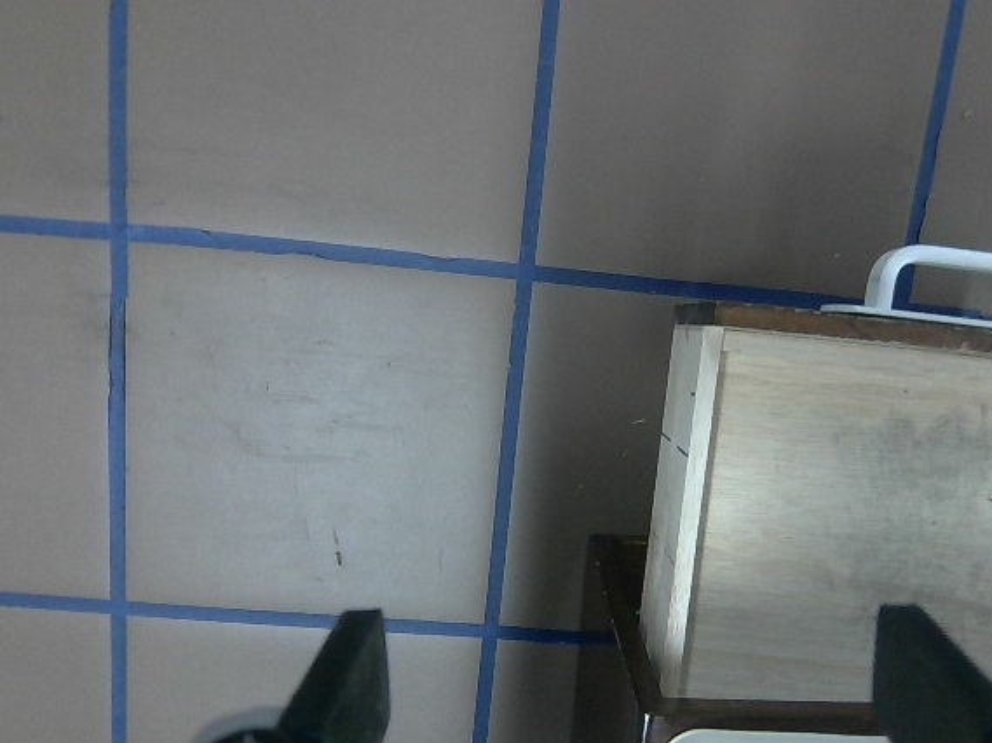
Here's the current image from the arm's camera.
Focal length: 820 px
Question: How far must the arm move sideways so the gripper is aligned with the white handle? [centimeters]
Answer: 13.6 cm to the right.

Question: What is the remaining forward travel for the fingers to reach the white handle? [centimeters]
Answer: 21.9 cm.

